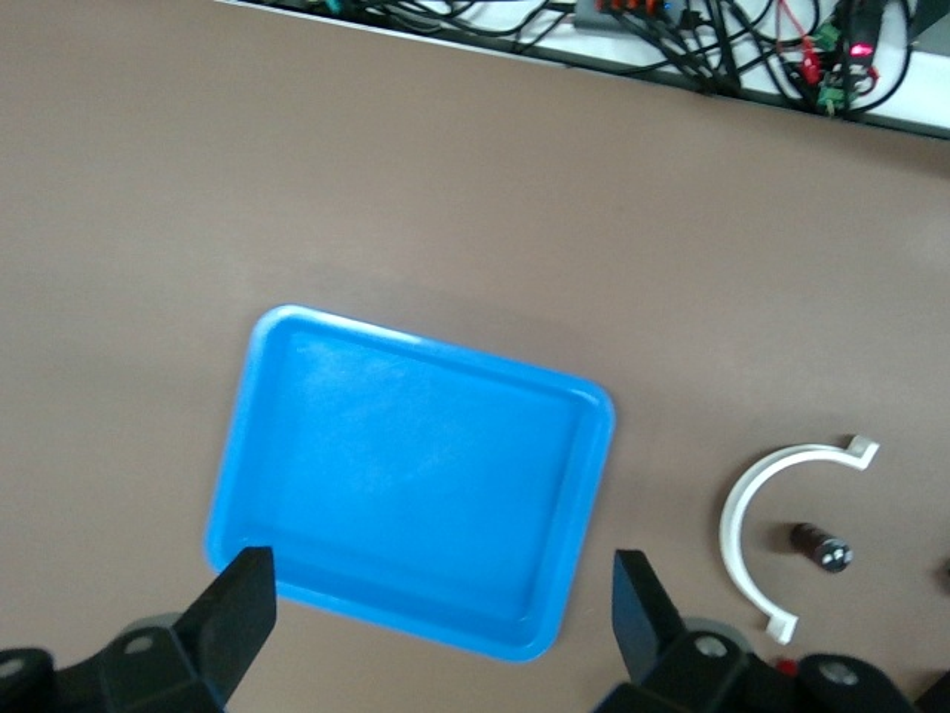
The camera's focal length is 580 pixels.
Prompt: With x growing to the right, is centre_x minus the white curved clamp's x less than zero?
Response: yes

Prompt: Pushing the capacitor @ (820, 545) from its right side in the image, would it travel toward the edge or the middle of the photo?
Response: the middle

